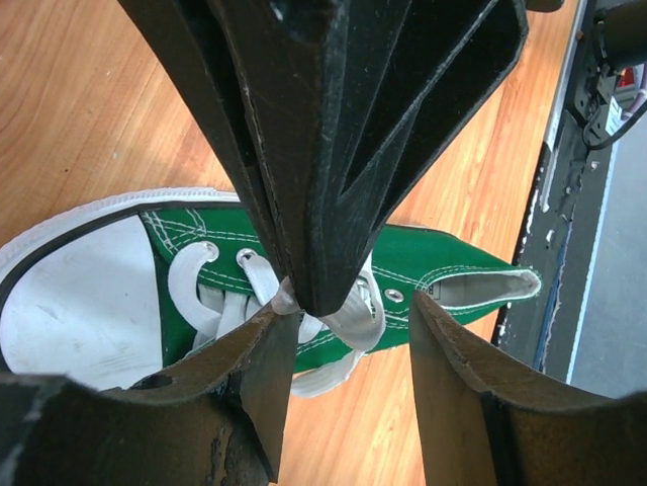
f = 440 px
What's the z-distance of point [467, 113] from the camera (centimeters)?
about 9.5 cm
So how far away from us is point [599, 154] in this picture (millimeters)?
about 439 mm
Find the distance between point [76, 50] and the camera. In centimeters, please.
about 19.0 cm
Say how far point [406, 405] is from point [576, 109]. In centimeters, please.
about 32.8 cm
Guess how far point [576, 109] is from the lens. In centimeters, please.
about 40.9 cm
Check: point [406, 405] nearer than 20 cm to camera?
no
